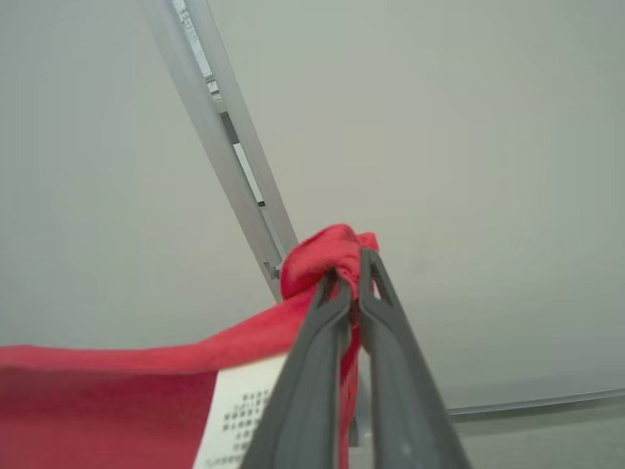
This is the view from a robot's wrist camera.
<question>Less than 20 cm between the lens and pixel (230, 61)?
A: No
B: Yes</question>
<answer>A</answer>
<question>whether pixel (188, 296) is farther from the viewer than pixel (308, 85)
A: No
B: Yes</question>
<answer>B</answer>
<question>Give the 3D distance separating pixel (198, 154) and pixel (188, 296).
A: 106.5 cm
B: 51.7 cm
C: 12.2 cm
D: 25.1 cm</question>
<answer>D</answer>
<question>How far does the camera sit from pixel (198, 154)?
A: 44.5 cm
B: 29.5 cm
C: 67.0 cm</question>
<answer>A</answer>
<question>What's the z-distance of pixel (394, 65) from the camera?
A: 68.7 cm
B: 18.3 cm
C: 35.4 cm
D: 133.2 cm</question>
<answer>C</answer>
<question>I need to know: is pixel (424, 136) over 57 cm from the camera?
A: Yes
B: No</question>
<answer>B</answer>
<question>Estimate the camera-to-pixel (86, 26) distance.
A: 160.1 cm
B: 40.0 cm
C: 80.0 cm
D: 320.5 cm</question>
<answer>B</answer>
